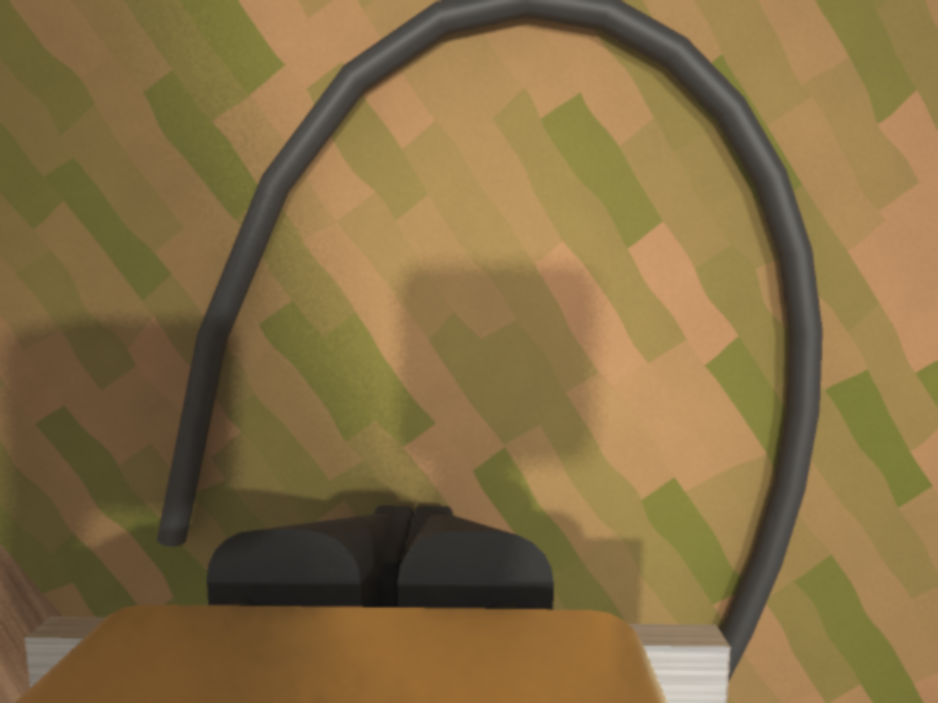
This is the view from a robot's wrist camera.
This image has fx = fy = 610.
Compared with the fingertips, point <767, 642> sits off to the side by 78 mm right.
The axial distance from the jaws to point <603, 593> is 5 mm.
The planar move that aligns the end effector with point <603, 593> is 41 mm right and 12 mm down.
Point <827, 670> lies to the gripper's right.
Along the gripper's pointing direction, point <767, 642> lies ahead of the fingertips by 5 mm.
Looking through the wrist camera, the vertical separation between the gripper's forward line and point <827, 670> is 30 mm down.
